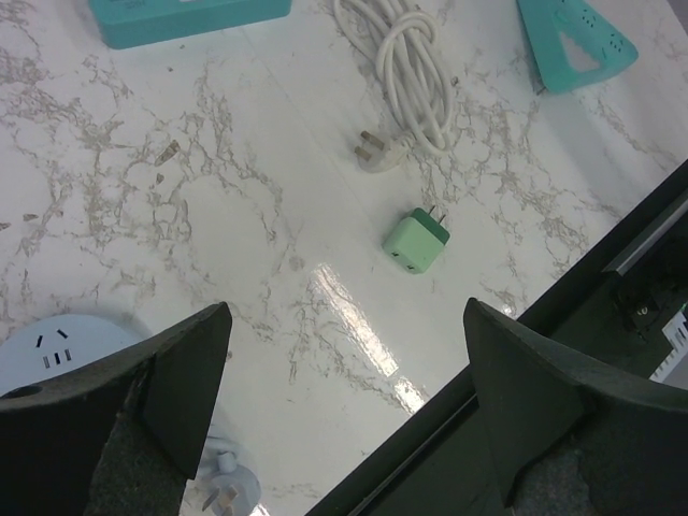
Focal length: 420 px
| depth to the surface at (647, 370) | 17.6 in |
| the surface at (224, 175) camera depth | 13.6 in |
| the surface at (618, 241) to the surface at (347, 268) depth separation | 4.1 in |
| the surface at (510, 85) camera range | 17.5 in |
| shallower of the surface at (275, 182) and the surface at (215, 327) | the surface at (215, 327) |
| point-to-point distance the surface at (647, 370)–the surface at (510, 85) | 13.3 in |
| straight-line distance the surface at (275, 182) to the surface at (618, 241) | 15.2 in |
